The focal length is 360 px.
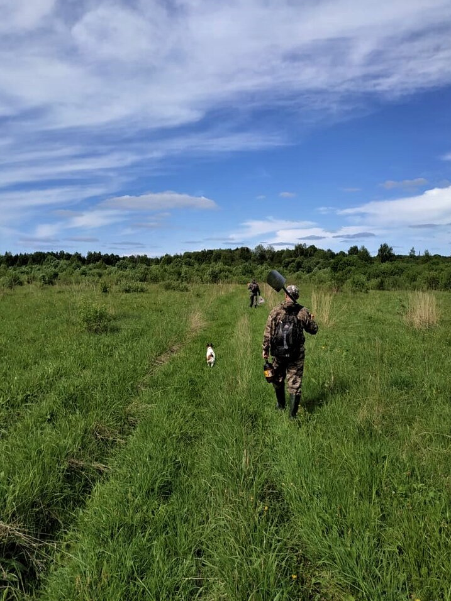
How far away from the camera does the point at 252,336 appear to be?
12.3 metres

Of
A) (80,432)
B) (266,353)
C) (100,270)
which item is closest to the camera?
(80,432)

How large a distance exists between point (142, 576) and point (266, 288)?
30.5m

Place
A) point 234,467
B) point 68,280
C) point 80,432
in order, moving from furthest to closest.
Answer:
point 68,280 → point 80,432 → point 234,467

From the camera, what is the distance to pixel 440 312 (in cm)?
1374

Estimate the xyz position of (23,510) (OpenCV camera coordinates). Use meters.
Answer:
(-1.92, 2.00, 3.47)

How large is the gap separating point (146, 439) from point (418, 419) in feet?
12.8

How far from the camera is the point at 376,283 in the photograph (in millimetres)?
45521

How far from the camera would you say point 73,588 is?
2723 mm

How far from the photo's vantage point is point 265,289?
33619 millimetres

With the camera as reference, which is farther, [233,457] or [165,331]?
[165,331]

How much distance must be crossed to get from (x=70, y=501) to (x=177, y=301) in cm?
2105

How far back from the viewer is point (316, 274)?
174 feet

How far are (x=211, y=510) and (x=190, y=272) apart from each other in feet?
165

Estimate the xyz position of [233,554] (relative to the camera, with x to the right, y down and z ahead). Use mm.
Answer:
(63, 2055, 2915)

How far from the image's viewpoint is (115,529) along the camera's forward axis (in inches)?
129

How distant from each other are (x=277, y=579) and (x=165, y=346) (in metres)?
8.63

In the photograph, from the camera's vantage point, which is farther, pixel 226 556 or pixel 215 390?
pixel 215 390

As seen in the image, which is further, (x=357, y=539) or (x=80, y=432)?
(x=80, y=432)

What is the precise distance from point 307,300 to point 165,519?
59.3 feet

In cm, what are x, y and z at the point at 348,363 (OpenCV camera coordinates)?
(283, 145, 825)

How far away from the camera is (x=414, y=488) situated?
11.7 ft

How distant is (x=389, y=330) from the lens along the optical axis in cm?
1230
